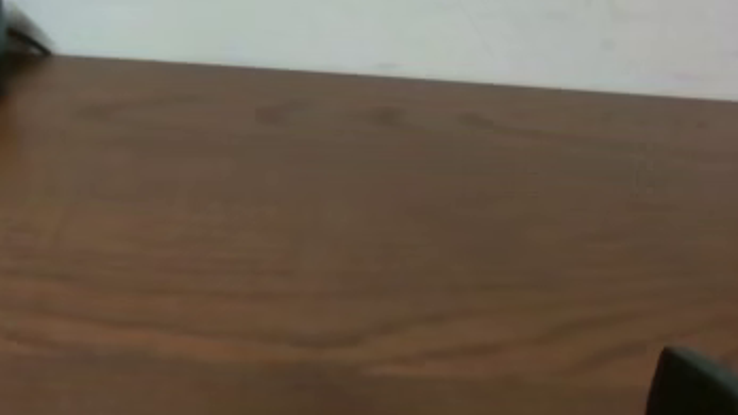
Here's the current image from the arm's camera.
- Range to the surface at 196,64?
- Looks like 23.6 in.
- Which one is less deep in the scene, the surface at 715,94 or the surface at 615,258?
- The surface at 615,258, it seems.
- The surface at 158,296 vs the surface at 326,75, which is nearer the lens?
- It's the surface at 158,296.
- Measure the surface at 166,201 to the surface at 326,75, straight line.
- The distance is about 9.4 in.
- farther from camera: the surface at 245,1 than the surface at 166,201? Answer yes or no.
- yes
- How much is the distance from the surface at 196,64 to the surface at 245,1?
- Roughly 3.0 in.
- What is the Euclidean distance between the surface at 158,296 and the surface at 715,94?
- The distance is about 22.2 in.
